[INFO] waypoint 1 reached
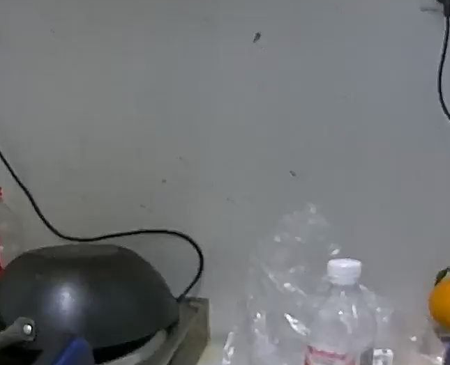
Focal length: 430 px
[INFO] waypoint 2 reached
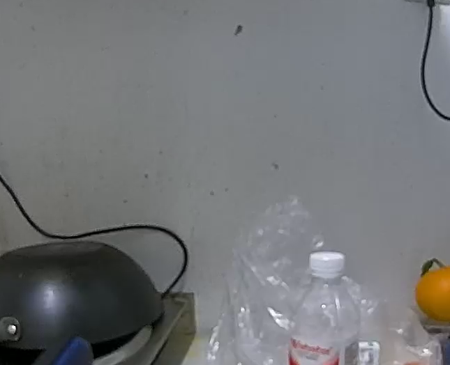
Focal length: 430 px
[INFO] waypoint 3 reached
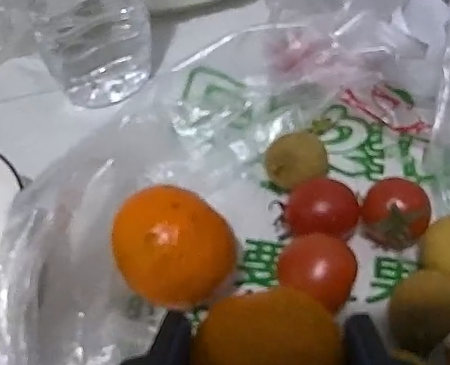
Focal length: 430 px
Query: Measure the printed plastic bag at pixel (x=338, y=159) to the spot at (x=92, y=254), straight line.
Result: 11.9 cm
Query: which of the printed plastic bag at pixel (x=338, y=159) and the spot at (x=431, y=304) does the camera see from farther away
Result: The printed plastic bag at pixel (x=338, y=159)
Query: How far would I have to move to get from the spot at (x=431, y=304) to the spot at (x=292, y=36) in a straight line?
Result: 13.3 cm
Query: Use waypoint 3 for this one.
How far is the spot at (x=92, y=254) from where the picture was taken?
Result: 14.3 cm
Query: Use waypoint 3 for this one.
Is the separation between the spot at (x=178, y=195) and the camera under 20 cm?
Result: Yes
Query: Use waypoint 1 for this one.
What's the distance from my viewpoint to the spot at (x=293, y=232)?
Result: 55.2 cm
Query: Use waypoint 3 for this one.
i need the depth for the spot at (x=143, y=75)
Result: 25.8 cm
